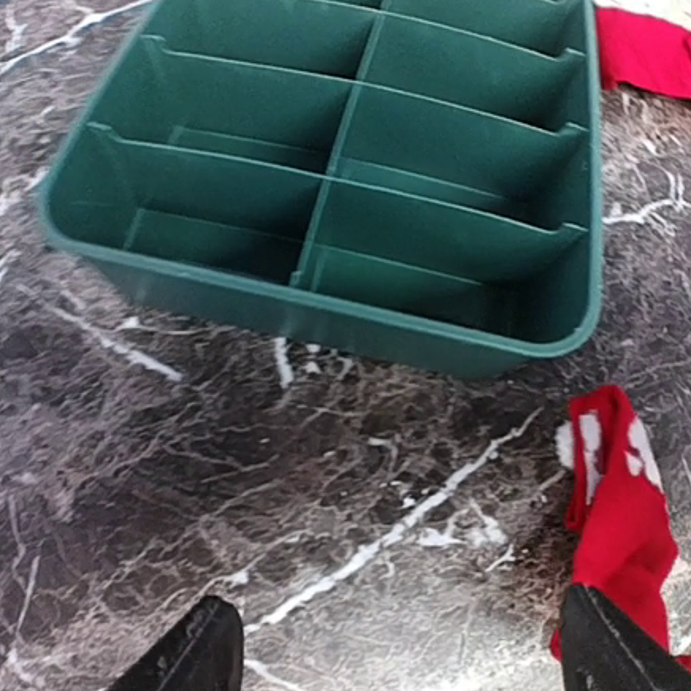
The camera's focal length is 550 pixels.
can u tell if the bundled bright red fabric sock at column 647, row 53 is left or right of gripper right
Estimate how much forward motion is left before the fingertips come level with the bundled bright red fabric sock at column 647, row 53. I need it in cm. approx. 33.4 centimeters
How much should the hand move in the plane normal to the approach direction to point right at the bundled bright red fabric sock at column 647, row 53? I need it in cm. right: 19.1 centimeters, up: 13.8 centimeters
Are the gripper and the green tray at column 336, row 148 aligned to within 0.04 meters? no
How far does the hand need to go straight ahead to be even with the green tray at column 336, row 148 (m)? approx. 0.182 meters
